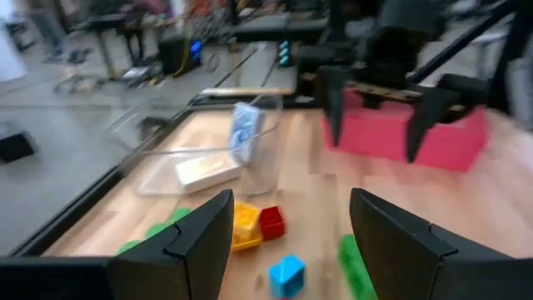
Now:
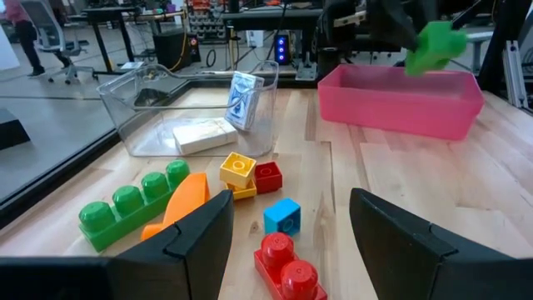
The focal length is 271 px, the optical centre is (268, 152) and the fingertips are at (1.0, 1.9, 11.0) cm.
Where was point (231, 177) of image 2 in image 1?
[236, 229]
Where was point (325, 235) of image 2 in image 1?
[330, 291]
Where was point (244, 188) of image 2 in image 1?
[249, 239]
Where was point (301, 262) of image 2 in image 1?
out of view
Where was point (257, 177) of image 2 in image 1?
[262, 224]
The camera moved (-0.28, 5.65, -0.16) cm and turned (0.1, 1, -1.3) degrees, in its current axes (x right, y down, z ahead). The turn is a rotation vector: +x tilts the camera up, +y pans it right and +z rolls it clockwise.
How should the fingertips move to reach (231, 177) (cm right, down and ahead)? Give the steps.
In image 1: (236, 229)
Lens distortion: small
With the camera's turn undone = (236, 229) rotated by (-0.1, -1, 1.3) degrees = (229, 229)
Disparity in y = 229 - 177 = 52 px
Pixels from centre = 229 - 152 = 77 px
Depth = (focal length * move down - pixels from centre * move ahead) / disparity = (271 * 5.65 - 77 * (-0.16)) / 52 = (1531.15 - (-12.32)) / 52 = 1543.47 / 52 = 29.7 cm
Right of the camera = (x - centre x) * depth / focal length = (231 - 268) * 29.7 / 271 = -4.1 cm
Down from the camera = (y - centre y) * depth / focal length = (177 - 152) * 29.7 / 271 = 2.7 cm
From the fingertips = (right, down, depth) - fingertips = (-4.1, 2.7, 29.7) - (1.0, 1.9, 11.0) = (-5.1, 0.8, 18.7) cm
Between the fingers? no
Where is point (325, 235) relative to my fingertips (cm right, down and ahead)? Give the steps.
In image 1: (330, 291)
Lens distortion: small
With the camera's turn undone = (330, 291) rotated by (-0.1, -1, 1.3) degrees = (322, 292)
Disparity in y = 292 - 235 = 57 px
Pixels from centre = 292 - 152 = 140 px
Depth = (focal length * move down - pixels from centre * move ahead) / disparity = (271 * 5.65 - 140 * (-0.16)) / 57 = (1531.15 - (-22.4)) / 57 = 1553.55 / 57 = 27.3 cm
Right of the camera = (x - centre x) * depth / focal length = (325 - 268) * 27.3 / 271 = 5.7 cm
Down from the camera = (y - centre y) * depth / focal length = (235 - 152) * 27.3 / 271 = 8.4 cm
From the fingertips = (right, down, depth) - fingertips = (5.7, 8.4, 27.3) - (1.0, 1.9, 11.0) = (4.7, 6.5, 16.3) cm
Between the fingers? no
